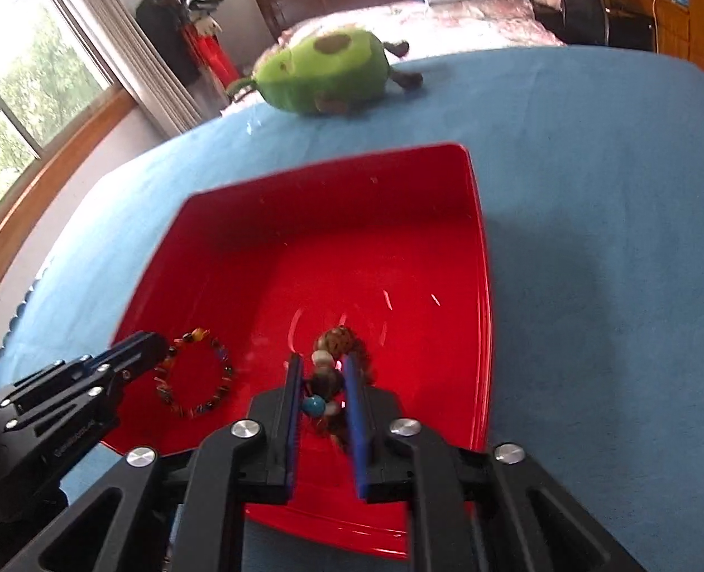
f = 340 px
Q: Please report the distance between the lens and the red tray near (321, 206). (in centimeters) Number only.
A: 27.4
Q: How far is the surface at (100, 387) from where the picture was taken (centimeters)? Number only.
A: 11.0
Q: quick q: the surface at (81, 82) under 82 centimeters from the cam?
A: no
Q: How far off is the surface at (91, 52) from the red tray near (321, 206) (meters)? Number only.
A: 2.081
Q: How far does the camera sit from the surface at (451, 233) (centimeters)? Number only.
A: 24.9
